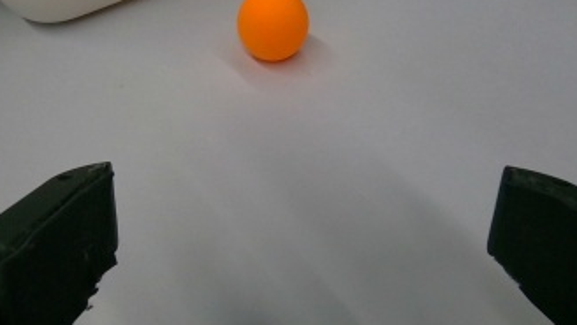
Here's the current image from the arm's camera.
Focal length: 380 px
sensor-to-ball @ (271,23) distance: 19.6 centimeters
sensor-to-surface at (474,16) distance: 25.3 centimeters
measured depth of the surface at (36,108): 19.2 centimeters
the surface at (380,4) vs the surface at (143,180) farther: The surface at (380,4)
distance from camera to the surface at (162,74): 21.0 centimeters
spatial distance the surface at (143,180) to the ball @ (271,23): 10.2 centimeters
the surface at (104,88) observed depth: 20.2 centimeters
